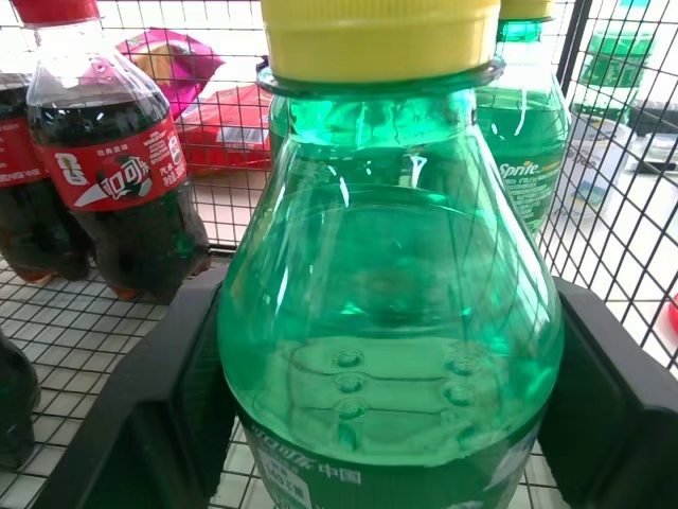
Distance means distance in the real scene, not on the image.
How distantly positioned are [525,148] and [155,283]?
0.205m

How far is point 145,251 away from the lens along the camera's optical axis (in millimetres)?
230

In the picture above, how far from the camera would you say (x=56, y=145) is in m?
0.191

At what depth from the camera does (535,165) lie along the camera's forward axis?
0.171 metres

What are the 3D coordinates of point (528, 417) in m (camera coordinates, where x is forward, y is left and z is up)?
(0.062, -0.029, -0.025)

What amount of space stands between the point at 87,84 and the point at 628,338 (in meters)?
0.222

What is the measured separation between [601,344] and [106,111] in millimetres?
209

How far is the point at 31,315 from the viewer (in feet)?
0.835

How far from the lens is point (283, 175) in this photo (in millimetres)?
67

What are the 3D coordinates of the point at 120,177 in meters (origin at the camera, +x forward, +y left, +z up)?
(0.201, 0.103, 0.036)

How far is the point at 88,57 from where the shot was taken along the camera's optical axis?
0.620 feet

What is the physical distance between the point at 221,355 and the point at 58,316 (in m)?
0.239

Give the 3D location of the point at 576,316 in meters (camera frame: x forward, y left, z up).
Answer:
(0.070, -0.041, -0.011)

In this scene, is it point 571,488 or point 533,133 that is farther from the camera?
point 533,133

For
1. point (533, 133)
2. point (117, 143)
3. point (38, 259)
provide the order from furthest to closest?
point (38, 259), point (117, 143), point (533, 133)

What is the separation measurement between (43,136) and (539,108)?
21.7 centimetres

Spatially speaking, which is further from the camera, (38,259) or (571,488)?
(38,259)

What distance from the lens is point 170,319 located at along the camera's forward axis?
6.9 cm

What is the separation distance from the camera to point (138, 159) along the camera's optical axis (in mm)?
202

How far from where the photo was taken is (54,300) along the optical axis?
265 mm

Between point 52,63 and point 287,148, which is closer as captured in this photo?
point 287,148

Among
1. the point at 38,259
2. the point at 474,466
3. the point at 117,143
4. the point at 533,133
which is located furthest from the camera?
the point at 38,259
